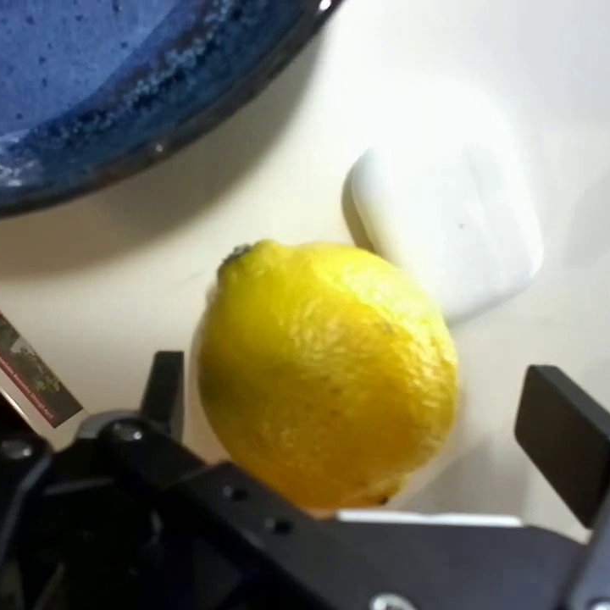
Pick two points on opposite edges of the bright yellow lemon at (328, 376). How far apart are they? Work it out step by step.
Actual size ≈ 6.4 cm
Endpoints: (197, 372), (458, 381)
Size in the image = sqrt((458 - 197)^2 + (381 - 372)^2) = 261 px
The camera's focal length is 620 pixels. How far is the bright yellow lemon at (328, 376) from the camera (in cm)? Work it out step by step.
Depth = focal length * actual size / size in the image = 620 * 6.4 / 261 = 15.2 cm
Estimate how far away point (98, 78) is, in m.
0.162
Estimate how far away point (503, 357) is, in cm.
20.5
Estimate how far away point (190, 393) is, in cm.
20.0
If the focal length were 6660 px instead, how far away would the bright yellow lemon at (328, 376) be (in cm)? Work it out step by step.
Depth = focal length * actual size / size in the image = 6660 * 6.4 / 261 = 163.3 cm
